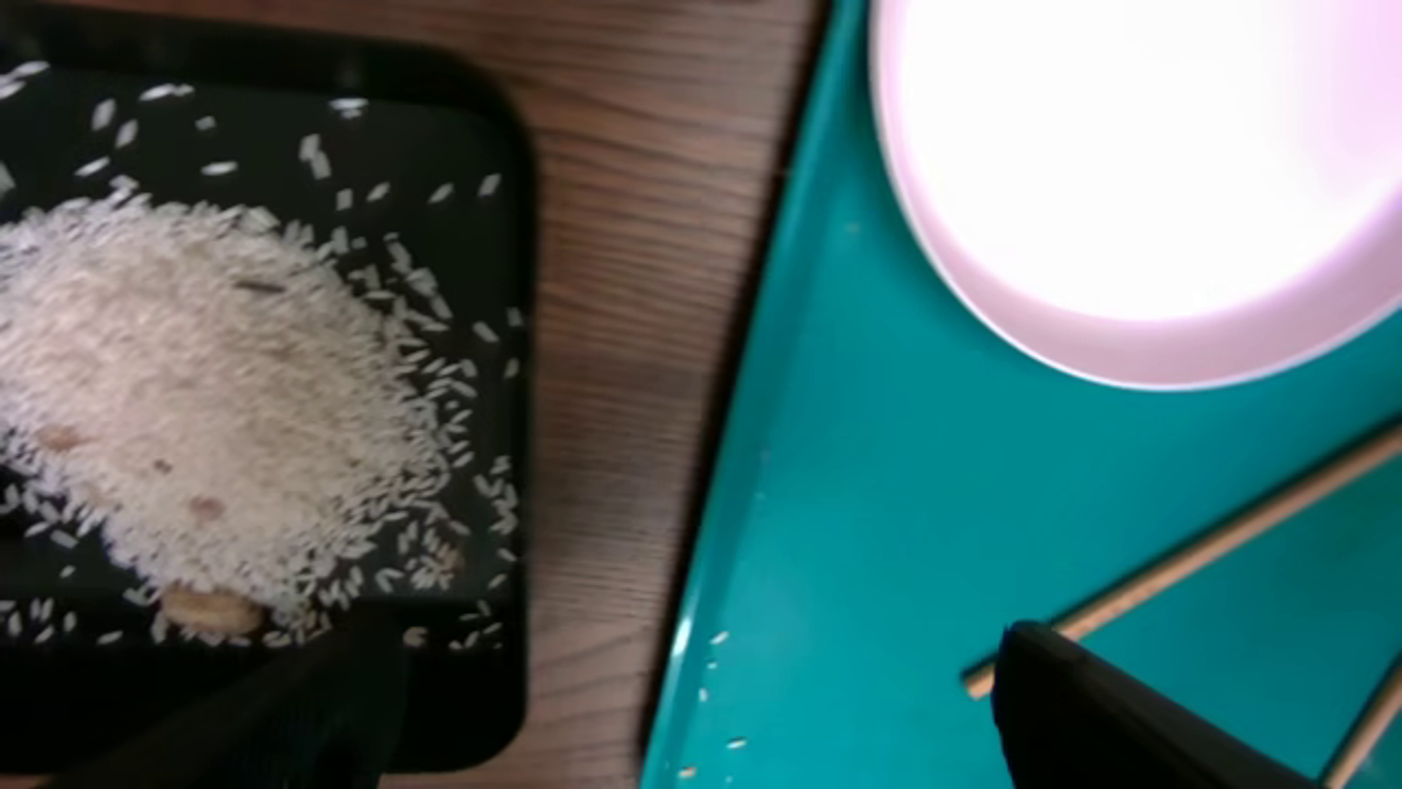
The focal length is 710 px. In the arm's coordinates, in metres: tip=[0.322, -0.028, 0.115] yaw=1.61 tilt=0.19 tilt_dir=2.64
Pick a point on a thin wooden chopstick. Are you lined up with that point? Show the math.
Thin wooden chopstick: pixel (1302, 494)
Going straight down, the gripper lands at: (661, 390)
Gap right in the picture ≈ 0.218 m
Gap up in the picture ≈ -0.041 m
Picture right, in the arm's axes = (cos(yaw), sin(yaw)) = (cos(1.61), sin(1.61)) = (-0.039, 0.999)
Picture up, in the arm's axes = (-sin(yaw), cos(yaw)) = (-0.999, -0.039)
Move = gap right × picture right + gap up × picture up = 0.218 × (-0.039, 0.999) + (-0.041) × (-0.999, -0.039) = (0.032, 0.219) m
Target = tip + move = (0.322, -0.028) + (0.032, 0.219) = (0.354, 0.191) m
Length of the move = √(0.032² + 0.219²) = 0.221 m
Lined up (within 0.02 m)? 0.221 ≥ 0.02, so no
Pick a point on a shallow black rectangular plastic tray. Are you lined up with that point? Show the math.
Shallow black rectangular plastic tray: pixel (434, 132)
Going straight down, the gripper lands at: (661, 390)
Gap right in the picture ≈ -0.057 m
Gap up in the picture ≈ 0.071 m
Picture right, in the arm's axes = (cos(yaw), sin(yaw)) = (cos(1.61), sin(1.61)) = (-0.039, 0.999)
Picture up, in the arm's axes = (-sin(yaw), cos(yaw)) = (-0.999, -0.039)
Move = gap right × picture right + gap up × picture up = -0.057 × (-0.039, 0.999) + 0.071 × (-0.999, -0.039) = (-0.069, -0.060) m
Target = tip + move = (0.322, -0.028) + (-0.069, -0.060) = (0.253, -0.088) m
Length of the move = √((-0.069)² + (-0.060)²) = 0.091 m
Lined up (within 0.02 m)? 0.091 ≥ 0.02, so no
